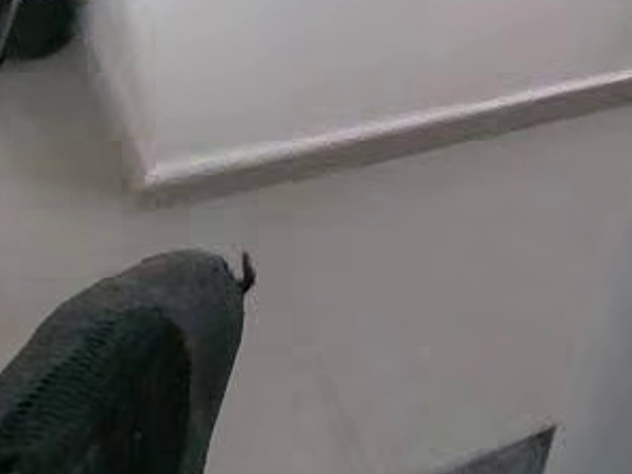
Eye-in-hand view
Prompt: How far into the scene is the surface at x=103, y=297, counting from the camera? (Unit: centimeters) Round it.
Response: ~9 centimeters

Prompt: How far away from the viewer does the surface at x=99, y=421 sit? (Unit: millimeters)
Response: ~74 millimeters

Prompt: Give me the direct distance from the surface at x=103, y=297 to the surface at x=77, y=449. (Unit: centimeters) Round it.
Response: ~2 centimeters

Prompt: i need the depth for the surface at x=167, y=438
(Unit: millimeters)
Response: ~80 millimeters

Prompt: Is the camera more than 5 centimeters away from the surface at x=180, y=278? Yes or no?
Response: yes

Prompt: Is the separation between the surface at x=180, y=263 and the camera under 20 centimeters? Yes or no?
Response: yes

